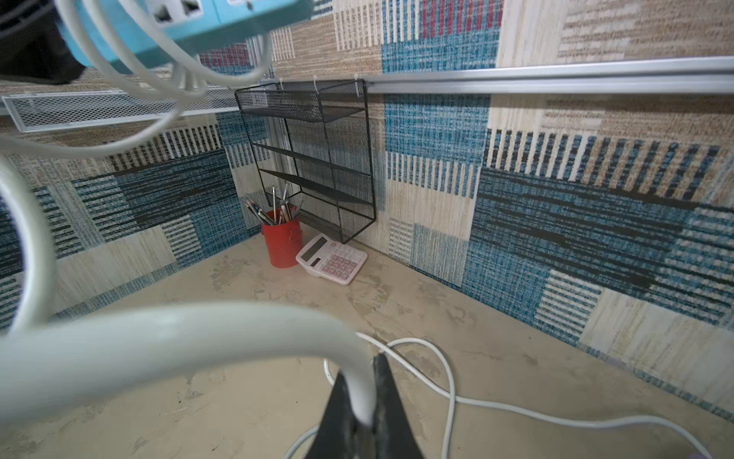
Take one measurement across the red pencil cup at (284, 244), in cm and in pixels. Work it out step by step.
Physical size ≈ 10.8 cm
Endpoints: (280, 224), (290, 266)
Apparent size = √((290 - 280)² + (266 - 224)²) = 43 px
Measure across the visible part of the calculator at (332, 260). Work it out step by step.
Physical size ≈ 15.1 cm
Endpoints: (302, 248), (357, 271)
Apparent size = √((357 - 302)² + (271 - 248)²) = 60 px
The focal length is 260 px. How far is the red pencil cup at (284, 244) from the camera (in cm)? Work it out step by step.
Distance from the camera = focal length × physical size / apparent size = 260 × 10.8 / 43 = 65.3 cm
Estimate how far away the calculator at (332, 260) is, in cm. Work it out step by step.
Distance from the camera = focal length × physical size / apparent size = 260 × 15.1 / 60 = 65.4 cm
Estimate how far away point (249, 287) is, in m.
0.604
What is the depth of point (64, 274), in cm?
57.6
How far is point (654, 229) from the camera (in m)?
0.336
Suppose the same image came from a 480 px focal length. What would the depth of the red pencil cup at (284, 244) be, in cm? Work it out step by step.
Distance from the camera = focal length × physical size / apparent size = 480 × 10.8 / 43 = 120.6 cm
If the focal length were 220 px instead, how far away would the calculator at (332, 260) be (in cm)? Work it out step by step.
Distance from the camera = focal length × physical size / apparent size = 220 × 15.1 / 60 = 55.4 cm
